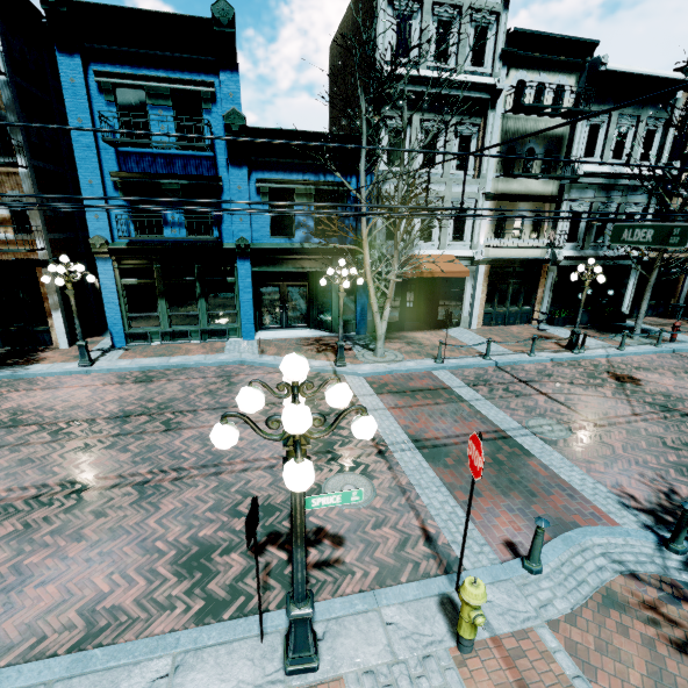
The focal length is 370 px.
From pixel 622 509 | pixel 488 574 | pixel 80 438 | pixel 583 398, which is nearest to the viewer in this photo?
pixel 488 574

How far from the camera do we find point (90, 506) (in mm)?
6633

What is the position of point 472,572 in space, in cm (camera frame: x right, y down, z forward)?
(186, 331, 538)

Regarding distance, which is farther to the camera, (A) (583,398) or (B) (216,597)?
(A) (583,398)

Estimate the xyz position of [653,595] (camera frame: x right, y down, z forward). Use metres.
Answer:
(4.36, 3.54, 5.26)

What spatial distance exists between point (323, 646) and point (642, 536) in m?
5.54

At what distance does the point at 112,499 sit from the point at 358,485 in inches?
182

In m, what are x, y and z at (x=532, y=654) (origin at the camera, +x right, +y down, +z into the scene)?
(2.23, 3.67, 4.39)

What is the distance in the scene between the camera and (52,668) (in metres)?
4.06

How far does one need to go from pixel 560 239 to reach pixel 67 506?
20886 mm

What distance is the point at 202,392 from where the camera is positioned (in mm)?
11229

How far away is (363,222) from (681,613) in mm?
11254

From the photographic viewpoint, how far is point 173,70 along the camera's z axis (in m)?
12.7

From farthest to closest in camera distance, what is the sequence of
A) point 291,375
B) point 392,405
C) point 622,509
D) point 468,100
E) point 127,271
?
1. point 468,100
2. point 127,271
3. point 392,405
4. point 622,509
5. point 291,375

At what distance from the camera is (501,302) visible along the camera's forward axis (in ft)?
61.8

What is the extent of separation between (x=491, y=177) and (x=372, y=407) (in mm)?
12428

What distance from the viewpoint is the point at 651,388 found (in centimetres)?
1222

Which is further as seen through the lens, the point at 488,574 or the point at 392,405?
the point at 392,405

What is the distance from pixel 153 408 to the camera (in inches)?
401

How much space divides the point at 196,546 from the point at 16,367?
1111 centimetres

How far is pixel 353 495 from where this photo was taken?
379 cm

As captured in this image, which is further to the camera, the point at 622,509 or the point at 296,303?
the point at 296,303

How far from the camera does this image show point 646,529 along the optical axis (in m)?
6.44
